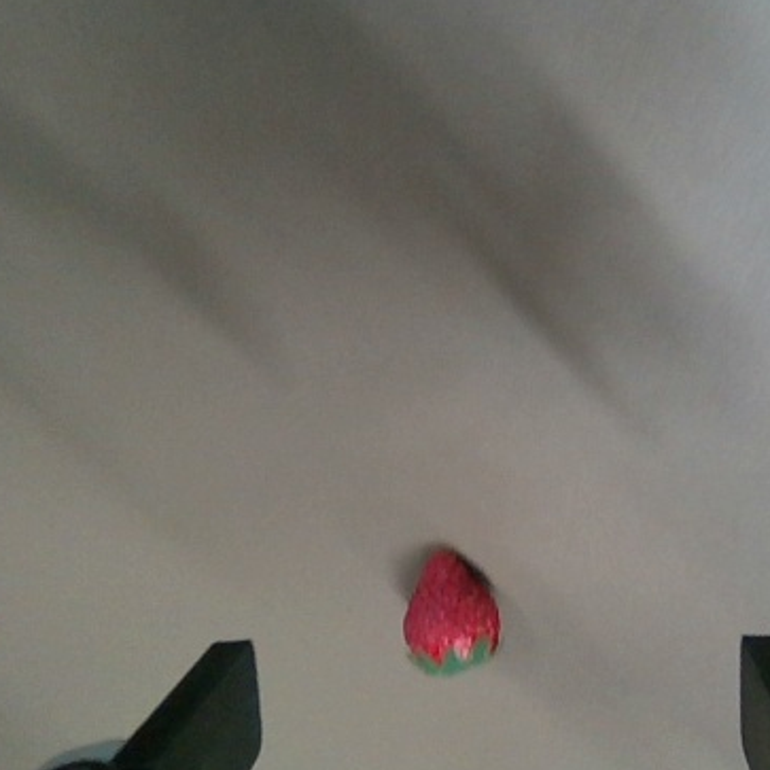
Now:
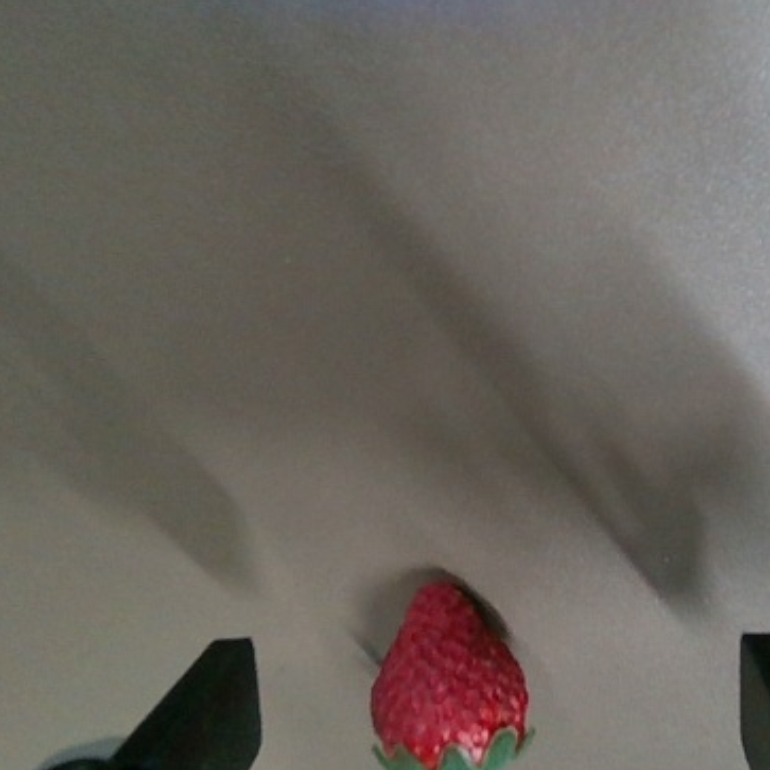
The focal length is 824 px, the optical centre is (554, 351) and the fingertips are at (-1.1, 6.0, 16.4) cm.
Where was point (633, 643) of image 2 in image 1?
[601, 585]
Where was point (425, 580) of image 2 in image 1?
[433, 551]
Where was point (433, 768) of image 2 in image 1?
[440, 662]
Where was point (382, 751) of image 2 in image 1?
[411, 654]
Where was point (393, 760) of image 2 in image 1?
[417, 659]
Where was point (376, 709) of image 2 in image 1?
[406, 629]
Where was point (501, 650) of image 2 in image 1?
[482, 590]
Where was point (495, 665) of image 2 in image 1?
[476, 599]
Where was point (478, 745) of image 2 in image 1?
[465, 647]
